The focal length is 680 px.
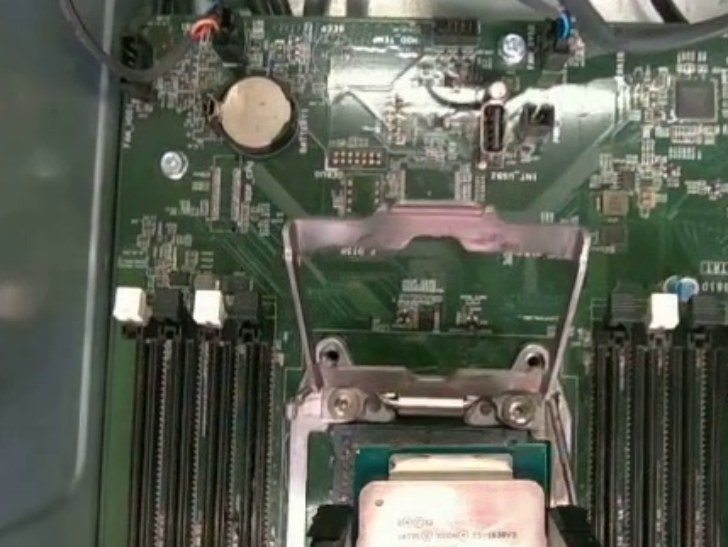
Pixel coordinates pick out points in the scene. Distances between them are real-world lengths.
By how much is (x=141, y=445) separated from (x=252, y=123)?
9.3 centimetres

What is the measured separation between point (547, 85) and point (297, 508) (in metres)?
0.14

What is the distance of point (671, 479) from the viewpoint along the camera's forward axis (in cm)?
17.3

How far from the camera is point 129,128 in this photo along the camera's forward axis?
0.641ft

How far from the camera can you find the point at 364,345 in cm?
18.5

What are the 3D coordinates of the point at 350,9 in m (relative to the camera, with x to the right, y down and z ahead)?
(-0.004, -0.081, 0.207)

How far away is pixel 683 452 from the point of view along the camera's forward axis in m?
0.17

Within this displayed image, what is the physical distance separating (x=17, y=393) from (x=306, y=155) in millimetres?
93

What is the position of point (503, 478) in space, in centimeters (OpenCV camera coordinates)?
(3.2, 4.7, 15.3)

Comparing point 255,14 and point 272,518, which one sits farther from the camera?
point 255,14

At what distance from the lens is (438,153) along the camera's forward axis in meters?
0.19

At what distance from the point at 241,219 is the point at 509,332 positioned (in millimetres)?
80

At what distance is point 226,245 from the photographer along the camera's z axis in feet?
0.63

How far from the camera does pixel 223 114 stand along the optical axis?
188 mm

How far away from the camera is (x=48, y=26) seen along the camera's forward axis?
164 mm

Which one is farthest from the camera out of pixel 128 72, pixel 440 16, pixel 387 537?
pixel 440 16

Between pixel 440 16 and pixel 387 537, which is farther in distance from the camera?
pixel 440 16
